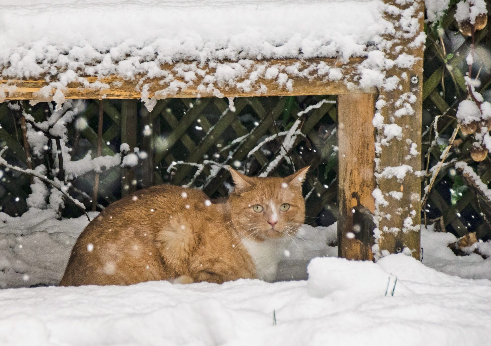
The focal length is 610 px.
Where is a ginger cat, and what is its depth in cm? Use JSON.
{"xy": [189, 235], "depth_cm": 102.7}
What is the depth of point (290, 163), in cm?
138.0
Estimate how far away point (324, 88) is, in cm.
91.8
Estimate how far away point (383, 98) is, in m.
0.926
